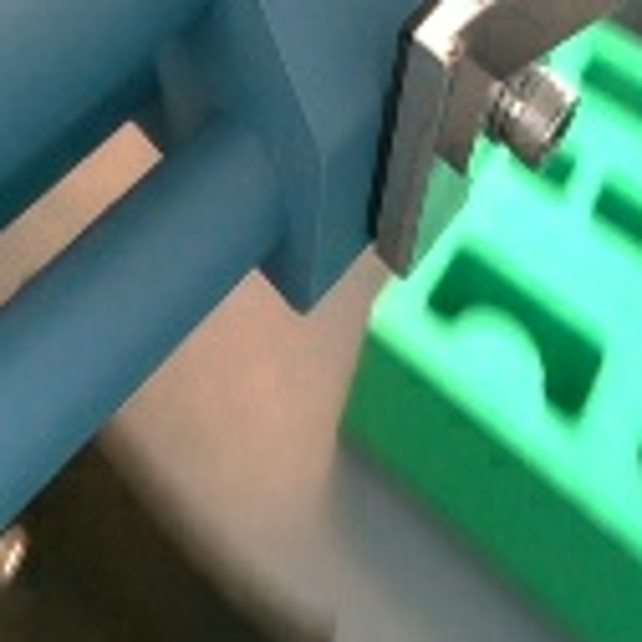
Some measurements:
Q1. Please tell me the depth of the surface at (x=191, y=160) as seen from the camera. [m]
A1. Depth: 0.123 metres.

Q2. Is the camera more than 0.2 metres away from the surface at (x=542, y=608)? (Y/N)
A2. Y.

Q3. i need the depth for the surface at (x=624, y=170)
[m]
A3. The surface at (x=624, y=170) sits about 0.370 metres away.

Q4. In three-dimensional space, how far apart are the surface at (x=542, y=608) and the surface at (x=109, y=247), in m?
A4. 0.236 metres or so.

Q5. Which is more close to camera, the surface at (x=420, y=619) or the surface at (x=28, y=53)?
A5. The surface at (x=28, y=53), by the look of it.

Q6. closer one? the surface at (x=94, y=211) / the surface at (x=109, y=247)
A6. Should be the surface at (x=109, y=247).

Q7. How much is the distance from the surface at (x=420, y=619) to the surface at (x=624, y=170), in m?
A7. Somewhere around 0.181 metres.

